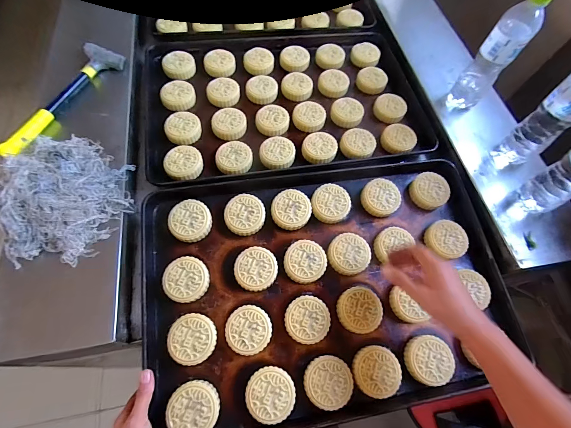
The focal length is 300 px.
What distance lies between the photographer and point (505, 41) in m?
0.529

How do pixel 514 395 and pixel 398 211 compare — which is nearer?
pixel 514 395

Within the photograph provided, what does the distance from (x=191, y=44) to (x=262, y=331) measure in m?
0.668

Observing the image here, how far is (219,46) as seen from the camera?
0.728 metres

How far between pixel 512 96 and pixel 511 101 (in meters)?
0.021

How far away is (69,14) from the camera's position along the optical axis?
767 mm

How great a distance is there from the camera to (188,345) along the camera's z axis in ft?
1.474

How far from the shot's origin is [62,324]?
488 mm

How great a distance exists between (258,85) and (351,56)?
0.870 ft

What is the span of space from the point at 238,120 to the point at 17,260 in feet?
1.450

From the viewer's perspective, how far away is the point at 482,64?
601 mm

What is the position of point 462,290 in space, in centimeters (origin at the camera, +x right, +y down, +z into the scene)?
(22.5, 9.7, 38.5)

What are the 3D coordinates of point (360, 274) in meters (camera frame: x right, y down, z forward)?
(0.132, 0.107, 0.532)

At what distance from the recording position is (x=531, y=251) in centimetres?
52.1

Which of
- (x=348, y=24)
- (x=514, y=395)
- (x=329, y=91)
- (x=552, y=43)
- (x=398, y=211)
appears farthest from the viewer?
(x=552, y=43)

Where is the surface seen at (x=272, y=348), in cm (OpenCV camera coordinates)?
(-2.1, 21.5, 48.2)

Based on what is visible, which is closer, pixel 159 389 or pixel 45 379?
pixel 159 389

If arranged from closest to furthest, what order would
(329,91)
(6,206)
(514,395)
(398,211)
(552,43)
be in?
(514,395), (6,206), (398,211), (329,91), (552,43)

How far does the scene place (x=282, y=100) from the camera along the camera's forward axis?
70.7cm

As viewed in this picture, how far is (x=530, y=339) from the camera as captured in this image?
921mm

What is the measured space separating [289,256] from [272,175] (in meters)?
0.163

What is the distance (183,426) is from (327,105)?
2.220ft

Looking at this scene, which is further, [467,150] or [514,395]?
[467,150]
